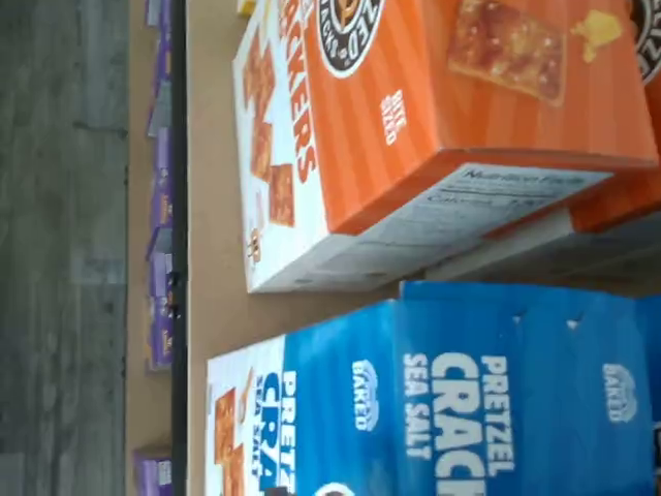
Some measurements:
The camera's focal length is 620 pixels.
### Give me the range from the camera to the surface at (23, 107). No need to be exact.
104 cm.

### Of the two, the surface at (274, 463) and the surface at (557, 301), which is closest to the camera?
The surface at (557, 301).

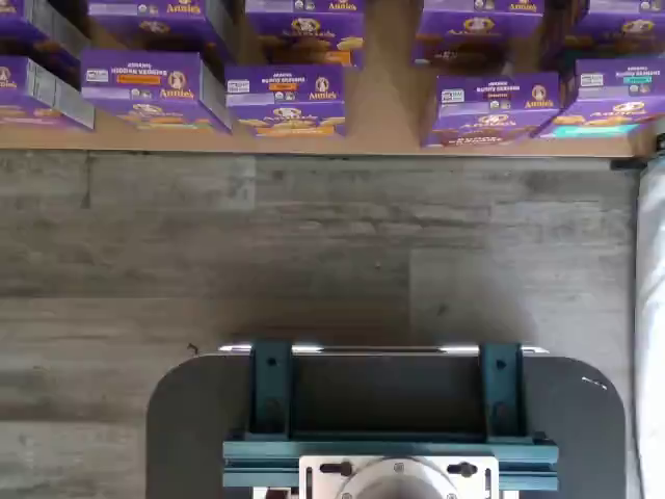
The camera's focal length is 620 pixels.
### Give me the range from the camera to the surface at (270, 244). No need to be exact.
102 cm.

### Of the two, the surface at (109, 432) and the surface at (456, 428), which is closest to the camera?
The surface at (456, 428).

